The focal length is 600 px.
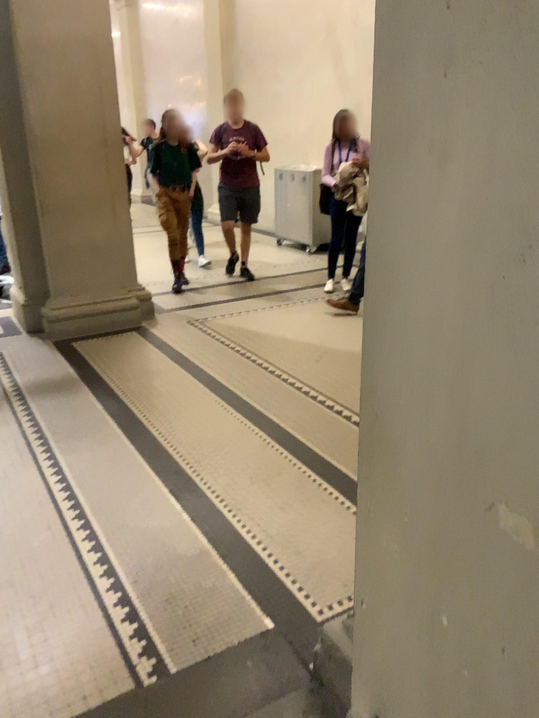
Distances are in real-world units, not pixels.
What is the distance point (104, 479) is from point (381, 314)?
6.69 feet

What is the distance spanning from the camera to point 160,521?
7.84 feet

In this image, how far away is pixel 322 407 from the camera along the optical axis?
3.36m

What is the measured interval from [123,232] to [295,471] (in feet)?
9.25

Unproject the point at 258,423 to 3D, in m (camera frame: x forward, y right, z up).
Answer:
(3.19, -0.07, -0.35)

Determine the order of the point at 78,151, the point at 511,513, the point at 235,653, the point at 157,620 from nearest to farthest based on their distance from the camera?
the point at 511,513
the point at 235,653
the point at 157,620
the point at 78,151

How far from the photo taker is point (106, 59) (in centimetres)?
423

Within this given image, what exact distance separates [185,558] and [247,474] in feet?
1.98

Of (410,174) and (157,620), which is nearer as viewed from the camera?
(410,174)

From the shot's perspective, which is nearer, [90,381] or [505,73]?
[505,73]

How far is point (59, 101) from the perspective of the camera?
420 centimetres

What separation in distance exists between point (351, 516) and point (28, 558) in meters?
1.24

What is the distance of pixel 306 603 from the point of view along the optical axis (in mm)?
1961

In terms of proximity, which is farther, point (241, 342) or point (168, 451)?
point (241, 342)

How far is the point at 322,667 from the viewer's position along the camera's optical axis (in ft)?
5.40

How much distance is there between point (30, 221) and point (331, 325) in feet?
7.89

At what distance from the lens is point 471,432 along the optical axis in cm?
87

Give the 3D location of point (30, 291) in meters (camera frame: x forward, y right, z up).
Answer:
(4.66, -1.86, 0.51)

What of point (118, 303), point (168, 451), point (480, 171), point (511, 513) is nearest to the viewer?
point (480, 171)

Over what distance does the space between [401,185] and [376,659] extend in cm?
92

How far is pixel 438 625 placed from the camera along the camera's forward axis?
3.38 feet

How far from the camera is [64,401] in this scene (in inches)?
139

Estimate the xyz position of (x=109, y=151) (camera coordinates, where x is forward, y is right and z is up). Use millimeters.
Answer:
(4496, -1205, 1538)
